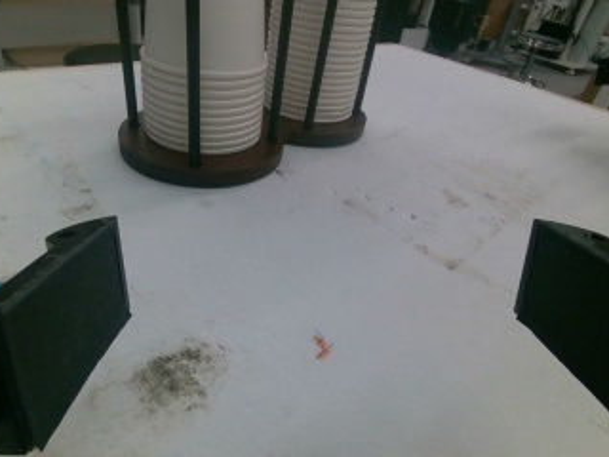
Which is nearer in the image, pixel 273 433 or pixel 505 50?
pixel 273 433

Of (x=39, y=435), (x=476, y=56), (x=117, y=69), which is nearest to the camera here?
(x=39, y=435)

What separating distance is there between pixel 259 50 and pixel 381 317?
16.4 cm

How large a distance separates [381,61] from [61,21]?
1.535m

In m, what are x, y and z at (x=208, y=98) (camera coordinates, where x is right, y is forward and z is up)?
(-0.054, 0.227, 0.072)

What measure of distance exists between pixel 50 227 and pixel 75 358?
0.143 metres

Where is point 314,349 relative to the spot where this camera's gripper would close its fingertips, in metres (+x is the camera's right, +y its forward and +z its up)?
(0.000, 0.045, -0.039)

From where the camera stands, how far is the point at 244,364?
0.482 ft

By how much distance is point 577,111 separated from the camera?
0.532 m

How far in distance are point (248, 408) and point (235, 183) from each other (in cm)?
14.2

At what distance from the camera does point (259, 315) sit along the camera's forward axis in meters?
0.168

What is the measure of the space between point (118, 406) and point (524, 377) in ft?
0.490

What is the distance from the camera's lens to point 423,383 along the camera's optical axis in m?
0.155

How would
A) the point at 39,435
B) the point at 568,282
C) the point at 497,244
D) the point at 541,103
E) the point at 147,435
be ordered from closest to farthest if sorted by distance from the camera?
1. the point at 39,435
2. the point at 568,282
3. the point at 147,435
4. the point at 497,244
5. the point at 541,103

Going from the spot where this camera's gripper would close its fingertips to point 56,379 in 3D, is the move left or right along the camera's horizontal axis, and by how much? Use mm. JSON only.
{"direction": "left", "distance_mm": 44}

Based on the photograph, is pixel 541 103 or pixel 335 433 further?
pixel 541 103

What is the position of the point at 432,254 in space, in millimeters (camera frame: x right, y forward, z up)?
(68, 224, -14)

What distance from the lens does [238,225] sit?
214 mm

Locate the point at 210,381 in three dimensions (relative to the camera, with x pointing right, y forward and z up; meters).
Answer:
(-0.032, 0.139, -0.052)

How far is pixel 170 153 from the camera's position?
0.794 feet

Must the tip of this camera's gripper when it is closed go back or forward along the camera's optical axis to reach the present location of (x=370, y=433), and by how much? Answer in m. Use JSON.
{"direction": "forward", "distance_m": 0.021}

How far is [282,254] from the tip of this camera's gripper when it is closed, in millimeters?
90

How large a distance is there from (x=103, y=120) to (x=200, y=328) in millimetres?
207

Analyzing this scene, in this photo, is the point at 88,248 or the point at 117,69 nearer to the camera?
the point at 88,248

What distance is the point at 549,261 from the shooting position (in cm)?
9.1

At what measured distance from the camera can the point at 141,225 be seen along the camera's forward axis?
20.0 cm

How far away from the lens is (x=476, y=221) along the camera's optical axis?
0.260 meters
